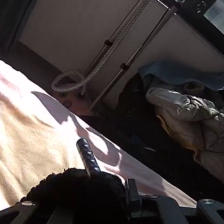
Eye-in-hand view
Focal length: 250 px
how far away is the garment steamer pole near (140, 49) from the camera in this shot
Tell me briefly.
Roughly 117.5 centimetres from the viewpoint.
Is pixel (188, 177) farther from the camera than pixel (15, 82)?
Yes.
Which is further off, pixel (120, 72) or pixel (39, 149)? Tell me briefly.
I think pixel (120, 72).
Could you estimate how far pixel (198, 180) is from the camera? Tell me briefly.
Approximately 112.7 centimetres.
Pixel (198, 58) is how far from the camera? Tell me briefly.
Roughly 149.0 centimetres from the viewpoint.
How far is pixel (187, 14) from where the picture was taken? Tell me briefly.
About 146.4 centimetres.
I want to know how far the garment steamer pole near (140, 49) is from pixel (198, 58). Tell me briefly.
Around 51.3 centimetres, point to point.
